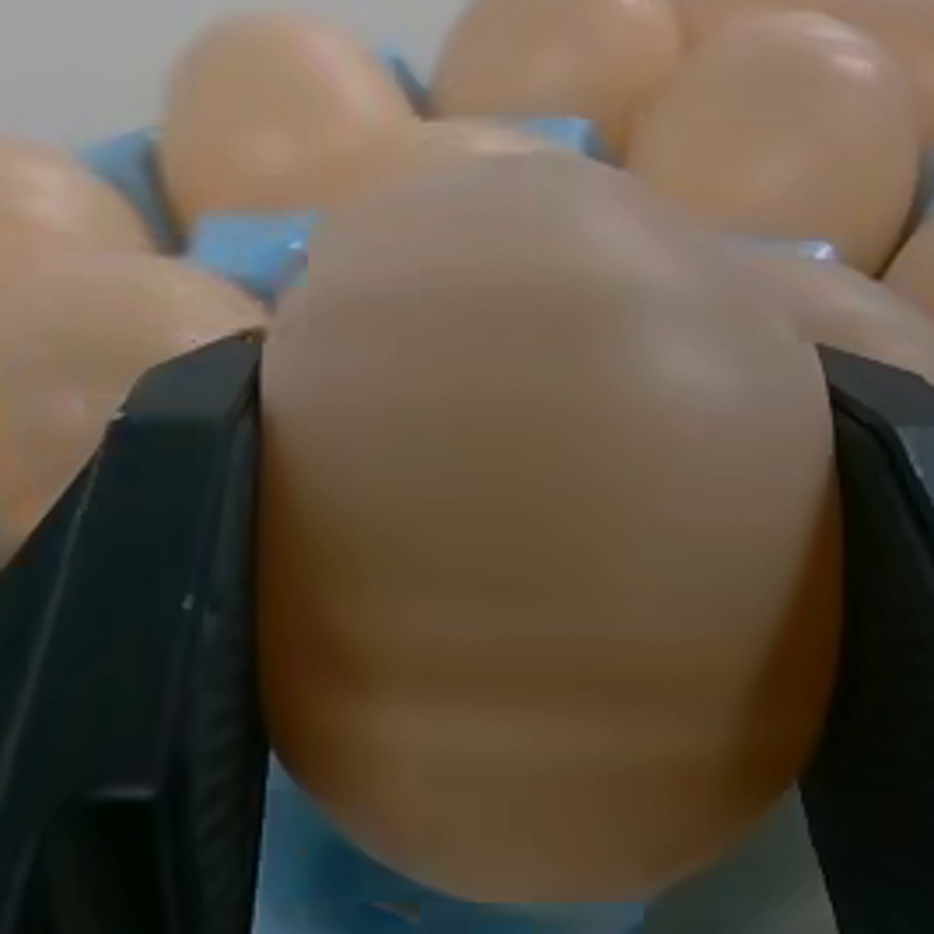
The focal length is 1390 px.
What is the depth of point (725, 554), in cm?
7.4
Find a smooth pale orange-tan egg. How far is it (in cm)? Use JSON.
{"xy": [547, 512], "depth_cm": 7.4}
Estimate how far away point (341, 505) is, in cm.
7.7
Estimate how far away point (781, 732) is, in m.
0.077
